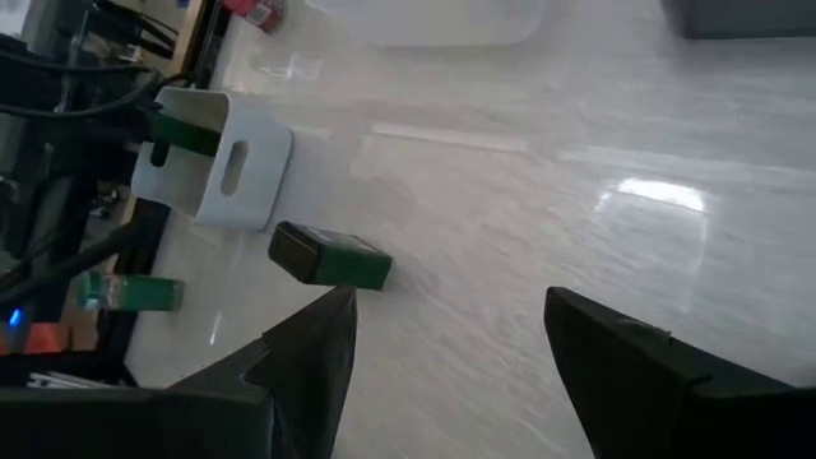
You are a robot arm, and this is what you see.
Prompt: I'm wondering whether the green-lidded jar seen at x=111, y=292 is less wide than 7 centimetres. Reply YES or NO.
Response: YES

